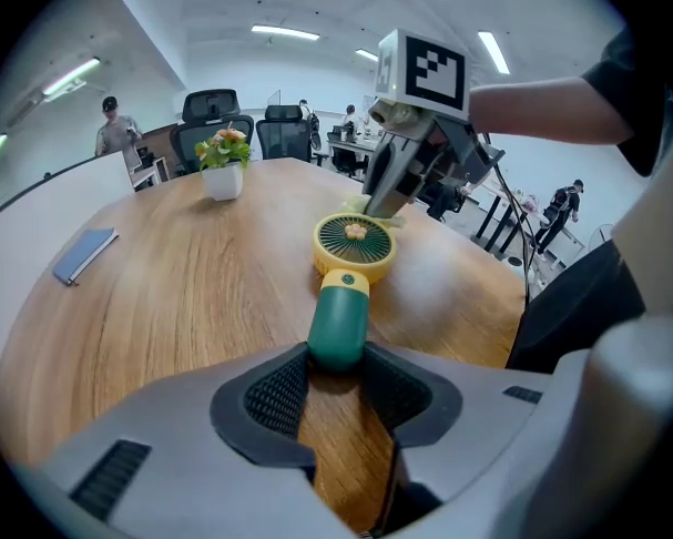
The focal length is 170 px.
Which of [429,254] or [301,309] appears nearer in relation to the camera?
[301,309]

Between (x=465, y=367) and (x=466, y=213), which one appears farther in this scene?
(x=466, y=213)

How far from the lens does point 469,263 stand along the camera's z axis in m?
0.213

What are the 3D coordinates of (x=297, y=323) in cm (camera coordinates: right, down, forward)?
(-3.1, 4.3, 12.8)

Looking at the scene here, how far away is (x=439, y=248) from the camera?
22.9cm

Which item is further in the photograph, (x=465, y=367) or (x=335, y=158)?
(x=335, y=158)

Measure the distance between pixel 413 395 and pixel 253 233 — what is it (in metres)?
0.238

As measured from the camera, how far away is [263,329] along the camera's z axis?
0.395 feet

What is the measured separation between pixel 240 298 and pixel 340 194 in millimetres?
306

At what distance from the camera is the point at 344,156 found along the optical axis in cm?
251.3

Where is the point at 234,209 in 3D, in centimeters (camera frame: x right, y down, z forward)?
(-18.7, -11.0, 26.8)

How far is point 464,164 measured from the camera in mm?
134

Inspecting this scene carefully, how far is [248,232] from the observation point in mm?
216

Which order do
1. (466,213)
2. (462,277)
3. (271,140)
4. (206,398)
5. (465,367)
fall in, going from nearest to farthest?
(206,398), (465,367), (462,277), (271,140), (466,213)

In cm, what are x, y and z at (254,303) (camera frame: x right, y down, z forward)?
(-7.1, 3.0, 13.7)

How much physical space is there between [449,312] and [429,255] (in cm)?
9.2

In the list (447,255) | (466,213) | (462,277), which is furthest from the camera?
(466,213)

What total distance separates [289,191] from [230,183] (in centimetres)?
12.9

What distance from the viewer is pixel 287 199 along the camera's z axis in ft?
1.018

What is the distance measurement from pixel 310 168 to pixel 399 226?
524mm

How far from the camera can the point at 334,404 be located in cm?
8.9

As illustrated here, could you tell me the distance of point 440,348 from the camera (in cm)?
11.9

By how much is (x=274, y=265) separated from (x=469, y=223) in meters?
3.285
